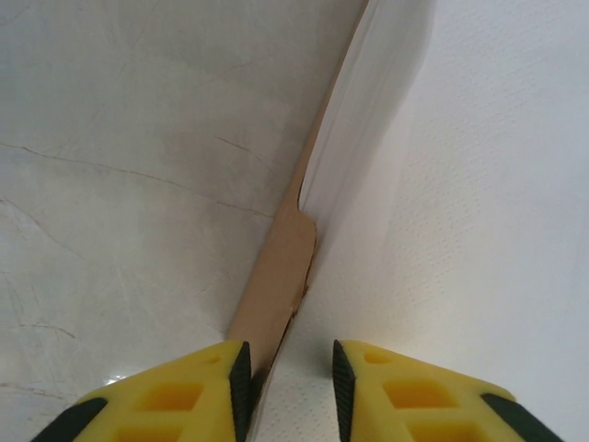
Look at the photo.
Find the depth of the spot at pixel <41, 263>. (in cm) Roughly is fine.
12
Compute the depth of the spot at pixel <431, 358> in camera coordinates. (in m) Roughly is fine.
0.10
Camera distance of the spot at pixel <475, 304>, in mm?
96
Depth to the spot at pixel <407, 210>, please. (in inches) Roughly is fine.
3
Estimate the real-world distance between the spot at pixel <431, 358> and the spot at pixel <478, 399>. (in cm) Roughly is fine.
4
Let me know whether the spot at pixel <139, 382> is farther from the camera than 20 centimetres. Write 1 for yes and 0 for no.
0
